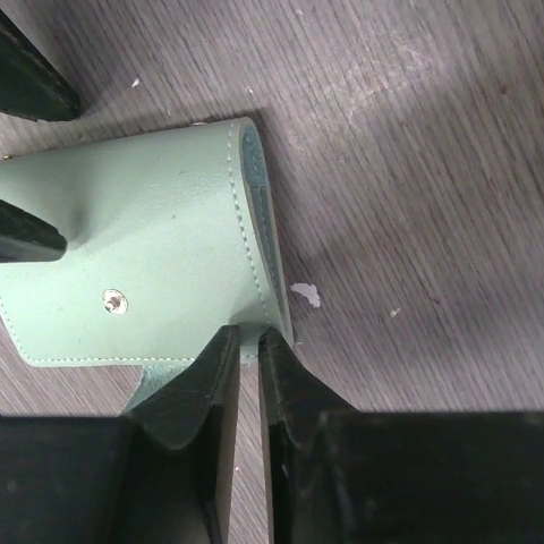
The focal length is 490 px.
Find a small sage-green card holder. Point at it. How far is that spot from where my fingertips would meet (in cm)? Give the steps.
Where the fingertips would meet: pixel (245, 337), depth ≈ 14.9 cm
Small sage-green card holder: pixel (153, 201), depth ≈ 13.8 cm
Forward = object depth - fingertip depth = 13.8 - 14.9 = -1.1 cm
Right of the fingertips ≈ -2.6 cm
Down from the fingertips ≈ -4.0 cm
Straight-line distance = √(forward² + right² + down²) = √((-1.1)² + (-2.6)² + (-4.0)²) = 4.9 cm
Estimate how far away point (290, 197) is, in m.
0.143
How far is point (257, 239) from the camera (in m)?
0.135
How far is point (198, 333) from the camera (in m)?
0.154
